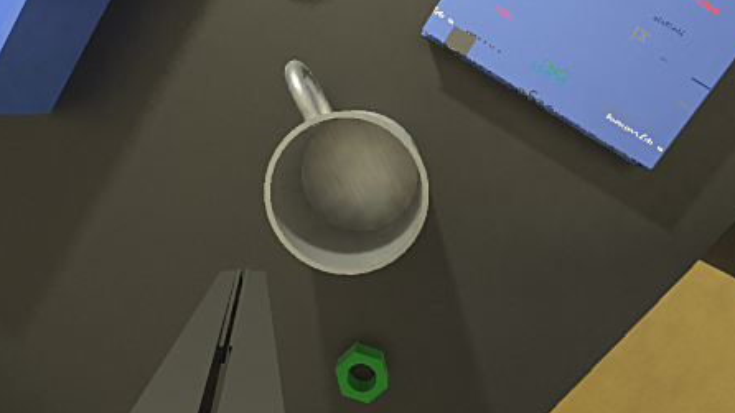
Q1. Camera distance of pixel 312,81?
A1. 35.2 cm

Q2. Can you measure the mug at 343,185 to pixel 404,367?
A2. 13.5 cm

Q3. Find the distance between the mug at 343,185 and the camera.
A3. 39.4 cm

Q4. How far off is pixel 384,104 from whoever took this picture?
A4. 38.8 cm

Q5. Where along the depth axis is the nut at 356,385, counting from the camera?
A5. 41.0 cm

